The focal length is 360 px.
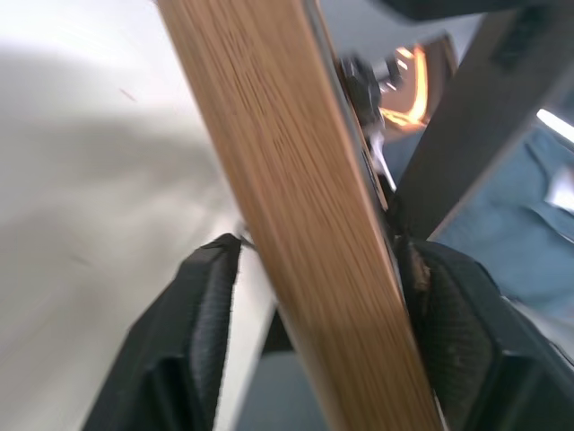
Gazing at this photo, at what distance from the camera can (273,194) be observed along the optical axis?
3.22 inches

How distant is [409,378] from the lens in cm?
7.8

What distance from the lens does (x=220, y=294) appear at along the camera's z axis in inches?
3.33

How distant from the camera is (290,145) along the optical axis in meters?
0.081

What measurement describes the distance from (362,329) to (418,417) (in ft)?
0.080

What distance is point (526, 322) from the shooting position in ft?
0.210

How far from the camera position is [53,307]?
6.55 inches

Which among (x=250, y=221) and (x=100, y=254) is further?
(x=100, y=254)

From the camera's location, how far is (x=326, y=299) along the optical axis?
0.080 m

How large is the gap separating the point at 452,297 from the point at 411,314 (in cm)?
1.9

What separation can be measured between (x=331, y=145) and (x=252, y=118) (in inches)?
0.75

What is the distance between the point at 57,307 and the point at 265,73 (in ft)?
0.517

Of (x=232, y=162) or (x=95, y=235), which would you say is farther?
(x=95, y=235)

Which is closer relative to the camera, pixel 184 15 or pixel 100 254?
pixel 184 15

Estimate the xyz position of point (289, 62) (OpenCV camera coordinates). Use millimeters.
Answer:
(1, -34, 78)

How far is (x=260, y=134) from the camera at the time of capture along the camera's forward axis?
81 millimetres

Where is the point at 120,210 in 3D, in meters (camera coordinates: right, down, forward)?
(-0.109, -0.004, 0.231)

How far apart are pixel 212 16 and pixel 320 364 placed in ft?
0.270

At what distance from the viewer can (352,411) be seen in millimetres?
79

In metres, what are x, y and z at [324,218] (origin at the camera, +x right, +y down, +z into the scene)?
(0.008, 0.000, 0.080)
